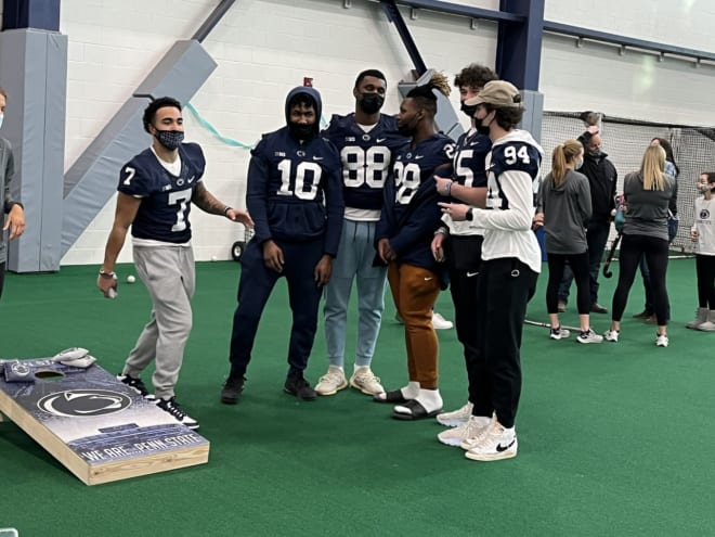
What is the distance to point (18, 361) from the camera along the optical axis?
4.36m

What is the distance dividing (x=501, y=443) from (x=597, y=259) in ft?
14.6

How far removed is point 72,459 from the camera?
11.4 feet

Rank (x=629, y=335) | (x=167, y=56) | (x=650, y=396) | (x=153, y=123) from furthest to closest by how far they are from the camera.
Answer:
(x=167, y=56) → (x=629, y=335) → (x=650, y=396) → (x=153, y=123)

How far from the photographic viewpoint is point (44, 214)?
8414 millimetres

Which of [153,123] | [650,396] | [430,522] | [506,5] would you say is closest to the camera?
[430,522]

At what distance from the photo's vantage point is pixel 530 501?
348 cm

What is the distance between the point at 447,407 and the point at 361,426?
2.08 feet

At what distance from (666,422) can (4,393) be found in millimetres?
3272

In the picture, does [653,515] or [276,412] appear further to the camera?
[276,412]

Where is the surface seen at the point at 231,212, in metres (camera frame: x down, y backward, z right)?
(-0.28, -4.55, -0.64)

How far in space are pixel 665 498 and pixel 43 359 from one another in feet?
9.76

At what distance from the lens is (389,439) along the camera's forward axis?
4.20 metres

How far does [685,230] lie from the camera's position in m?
14.7

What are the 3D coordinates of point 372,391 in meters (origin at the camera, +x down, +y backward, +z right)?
(0.67, -4.95, 0.08)

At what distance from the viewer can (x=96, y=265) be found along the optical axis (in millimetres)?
9391

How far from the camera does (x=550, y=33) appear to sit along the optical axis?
1297 centimetres

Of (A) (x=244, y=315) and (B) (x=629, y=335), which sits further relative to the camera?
(B) (x=629, y=335)

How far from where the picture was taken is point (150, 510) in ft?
10.6

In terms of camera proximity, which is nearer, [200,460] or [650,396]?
[200,460]

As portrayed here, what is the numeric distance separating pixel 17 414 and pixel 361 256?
194 cm

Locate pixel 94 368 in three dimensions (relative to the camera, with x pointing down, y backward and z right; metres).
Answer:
(0.49, -4.47, -1.30)

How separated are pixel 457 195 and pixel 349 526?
156cm
